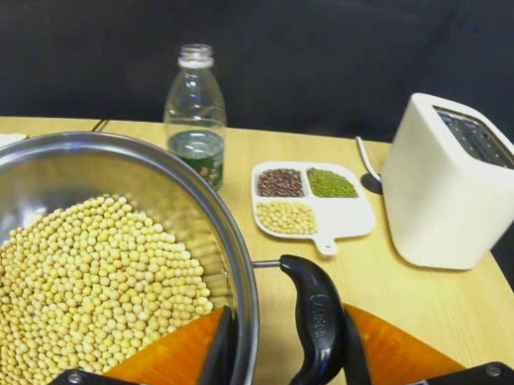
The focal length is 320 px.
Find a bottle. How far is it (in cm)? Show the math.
Location: (194, 121)
Endpoints: (163, 117), (225, 117)
Size in the image = 225 - 163 = 62 px
Real size ≈ 5.8 cm
Depth = focal length · real size / size in the image = 320 · 5.8 / 62 = 29.9 cm
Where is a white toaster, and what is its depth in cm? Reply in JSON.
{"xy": [459, 177], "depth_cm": 26.4}
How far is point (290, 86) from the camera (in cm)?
60.6
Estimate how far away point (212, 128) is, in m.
0.29
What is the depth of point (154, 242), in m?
0.20
